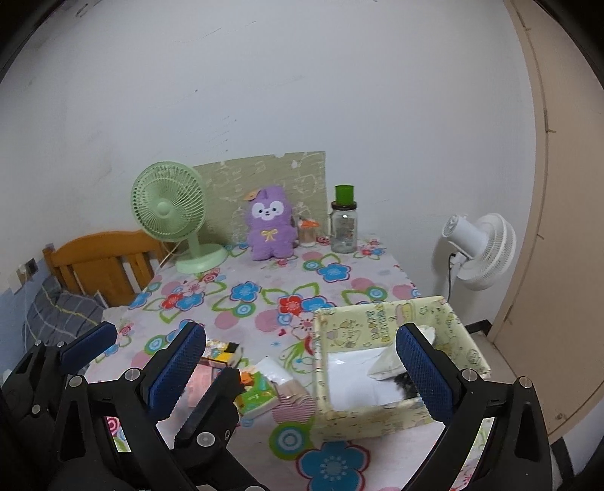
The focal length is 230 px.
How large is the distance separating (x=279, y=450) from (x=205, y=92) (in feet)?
2.848

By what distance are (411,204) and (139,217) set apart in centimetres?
85.9

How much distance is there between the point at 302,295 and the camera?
0.499 metres

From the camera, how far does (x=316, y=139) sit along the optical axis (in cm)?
64.6

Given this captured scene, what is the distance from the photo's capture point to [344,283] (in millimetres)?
527

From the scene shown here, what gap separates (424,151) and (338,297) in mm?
596

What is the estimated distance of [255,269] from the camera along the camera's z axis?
0.618m

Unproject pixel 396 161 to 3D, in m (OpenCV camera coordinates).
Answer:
(0.317, -0.324, 0.677)

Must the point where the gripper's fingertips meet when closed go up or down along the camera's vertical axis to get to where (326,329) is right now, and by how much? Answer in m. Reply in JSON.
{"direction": "down", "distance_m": 0.061}

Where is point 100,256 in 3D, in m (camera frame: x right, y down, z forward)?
(-0.871, -0.010, 0.735)

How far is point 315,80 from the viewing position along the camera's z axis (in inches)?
21.80

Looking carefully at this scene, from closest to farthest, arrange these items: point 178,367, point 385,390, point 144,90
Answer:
point 178,367
point 385,390
point 144,90

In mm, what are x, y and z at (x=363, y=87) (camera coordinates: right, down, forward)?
(198, -535, 564)

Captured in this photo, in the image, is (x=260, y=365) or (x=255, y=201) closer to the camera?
(x=260, y=365)

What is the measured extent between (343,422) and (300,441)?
102 millimetres

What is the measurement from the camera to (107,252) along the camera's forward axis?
0.730 m

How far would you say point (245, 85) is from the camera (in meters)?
0.550

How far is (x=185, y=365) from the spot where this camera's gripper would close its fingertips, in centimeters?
6.8

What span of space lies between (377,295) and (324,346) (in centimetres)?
22.5

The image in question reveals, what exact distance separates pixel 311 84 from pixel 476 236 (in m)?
0.717

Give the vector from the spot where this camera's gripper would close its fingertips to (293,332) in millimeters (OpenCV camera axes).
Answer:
(-13, 95, 273)

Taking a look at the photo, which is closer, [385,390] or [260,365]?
[385,390]

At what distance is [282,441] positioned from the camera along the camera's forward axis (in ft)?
0.734

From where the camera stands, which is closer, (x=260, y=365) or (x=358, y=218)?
(x=260, y=365)

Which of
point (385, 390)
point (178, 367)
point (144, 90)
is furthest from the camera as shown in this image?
point (144, 90)

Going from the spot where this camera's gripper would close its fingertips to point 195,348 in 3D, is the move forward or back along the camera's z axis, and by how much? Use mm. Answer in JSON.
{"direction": "back", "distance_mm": 35}

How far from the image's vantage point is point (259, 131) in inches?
24.63
